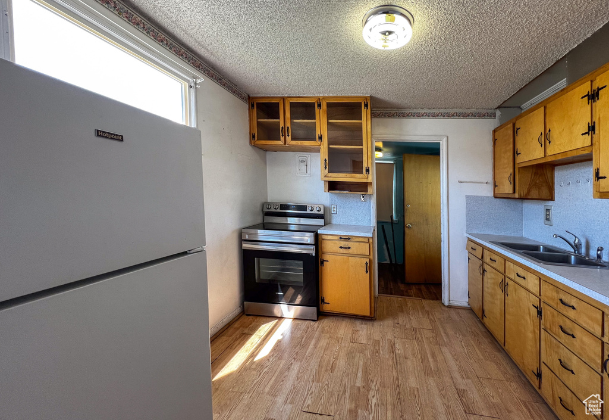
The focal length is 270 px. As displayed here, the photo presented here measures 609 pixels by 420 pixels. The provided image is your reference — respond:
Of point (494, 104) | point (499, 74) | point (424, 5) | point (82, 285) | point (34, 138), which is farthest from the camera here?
point (494, 104)

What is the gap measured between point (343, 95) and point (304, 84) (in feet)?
1.60

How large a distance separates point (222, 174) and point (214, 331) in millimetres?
1421

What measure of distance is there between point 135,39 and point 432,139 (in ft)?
9.66

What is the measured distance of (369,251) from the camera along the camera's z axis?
2732 millimetres

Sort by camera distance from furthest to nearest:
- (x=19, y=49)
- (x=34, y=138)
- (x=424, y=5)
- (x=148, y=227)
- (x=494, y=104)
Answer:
(x=494, y=104)
(x=424, y=5)
(x=19, y=49)
(x=148, y=227)
(x=34, y=138)

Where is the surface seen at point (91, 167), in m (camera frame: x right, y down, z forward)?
(-0.43, -0.09, 0.53)

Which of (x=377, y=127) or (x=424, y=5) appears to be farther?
(x=377, y=127)

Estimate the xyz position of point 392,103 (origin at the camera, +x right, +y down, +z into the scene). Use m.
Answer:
(0.98, -1.18, 2.96)

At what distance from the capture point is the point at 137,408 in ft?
2.05

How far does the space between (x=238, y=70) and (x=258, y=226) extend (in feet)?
5.13

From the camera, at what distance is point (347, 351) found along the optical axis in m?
2.25

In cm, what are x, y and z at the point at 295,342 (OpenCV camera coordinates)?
(-8, 118, 238)

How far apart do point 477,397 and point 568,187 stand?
1.81 metres

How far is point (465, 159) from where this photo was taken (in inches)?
122

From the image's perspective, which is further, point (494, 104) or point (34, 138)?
point (494, 104)

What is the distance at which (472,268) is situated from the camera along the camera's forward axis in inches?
114

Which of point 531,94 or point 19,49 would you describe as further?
point 531,94

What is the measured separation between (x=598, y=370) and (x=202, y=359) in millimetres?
1721

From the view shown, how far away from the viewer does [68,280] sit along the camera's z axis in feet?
1.64

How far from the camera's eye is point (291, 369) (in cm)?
202

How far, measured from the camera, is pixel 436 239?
12.8ft

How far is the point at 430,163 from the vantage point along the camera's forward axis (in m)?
3.92
